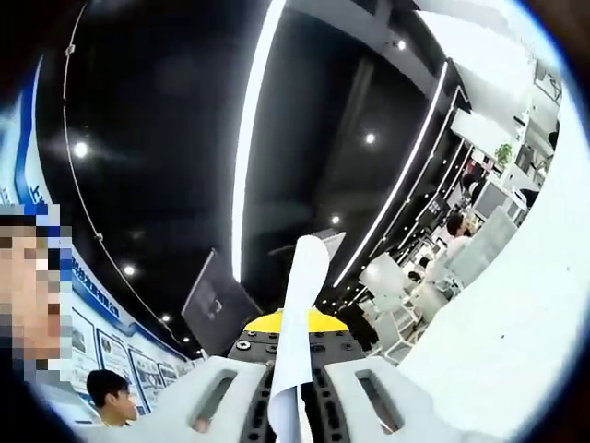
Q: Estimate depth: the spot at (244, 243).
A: 3019 mm
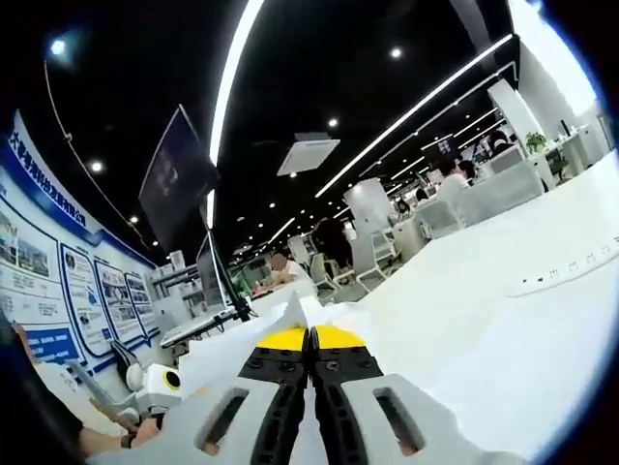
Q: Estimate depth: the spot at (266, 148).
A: 3229 mm
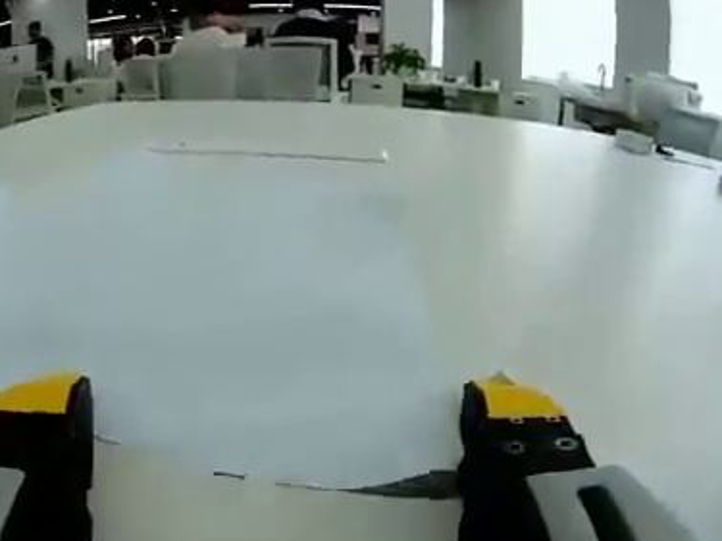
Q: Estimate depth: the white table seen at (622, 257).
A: 253 mm
